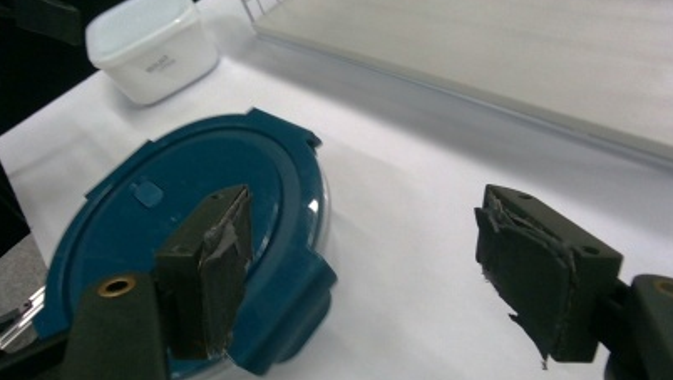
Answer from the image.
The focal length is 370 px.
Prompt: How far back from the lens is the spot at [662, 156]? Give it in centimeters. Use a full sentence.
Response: In camera coordinates, the spot at [662, 156] has a depth of 19.5 cm.

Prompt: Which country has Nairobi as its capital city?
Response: Kenya

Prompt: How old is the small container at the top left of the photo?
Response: The photo cannot show its age.

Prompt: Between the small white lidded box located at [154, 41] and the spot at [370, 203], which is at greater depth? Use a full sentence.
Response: Given the small white lidded box located at [154, 41] and the spot at [370, 203], the farther one from the lens is the small white lidded box located at [154, 41].

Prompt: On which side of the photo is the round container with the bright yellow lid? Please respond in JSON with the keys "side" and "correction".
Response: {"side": "left", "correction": "The lid of the round container is dark blue, not bright yellow."}

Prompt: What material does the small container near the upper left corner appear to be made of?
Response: Apparently plastic.

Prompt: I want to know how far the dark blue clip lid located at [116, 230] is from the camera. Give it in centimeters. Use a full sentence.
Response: The range from the camera to the dark blue clip lid located at [116, 230] is 18.6 cm.

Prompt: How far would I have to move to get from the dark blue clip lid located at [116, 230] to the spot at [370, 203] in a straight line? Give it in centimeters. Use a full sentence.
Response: The actual distance between the dark blue clip lid located at [116, 230] and the spot at [370, 203] is close to 14.7 cm.

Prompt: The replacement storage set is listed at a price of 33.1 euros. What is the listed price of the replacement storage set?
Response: 33.1 euros

